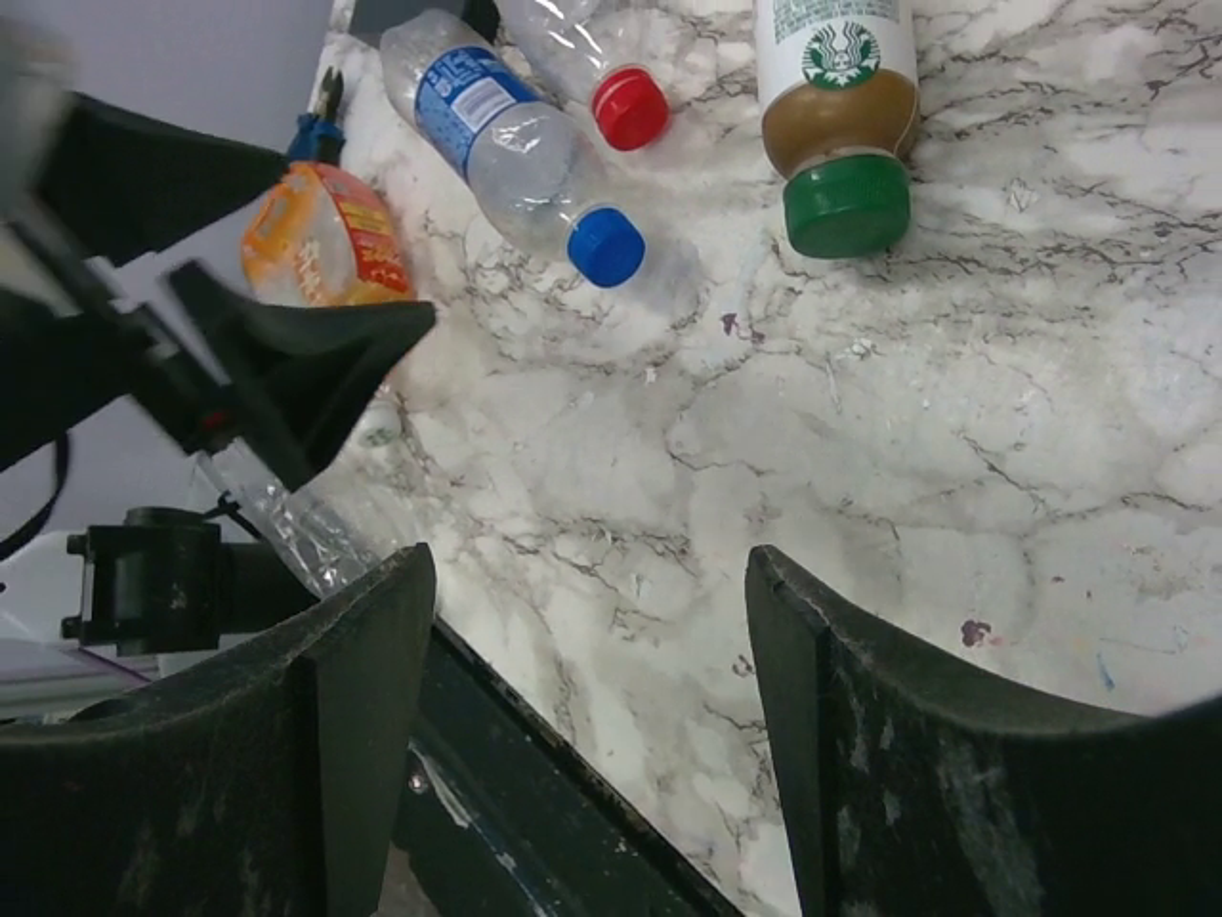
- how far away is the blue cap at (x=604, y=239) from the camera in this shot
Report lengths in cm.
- about 31.1 cm
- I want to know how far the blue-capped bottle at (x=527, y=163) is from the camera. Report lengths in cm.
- about 33.9 cm
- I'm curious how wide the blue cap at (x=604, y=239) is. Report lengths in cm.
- about 3.2 cm
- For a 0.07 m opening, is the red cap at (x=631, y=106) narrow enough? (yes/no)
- yes
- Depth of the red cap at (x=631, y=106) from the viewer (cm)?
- about 32.3 cm
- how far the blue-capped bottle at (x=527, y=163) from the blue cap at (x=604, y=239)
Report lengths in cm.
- about 6.3 cm
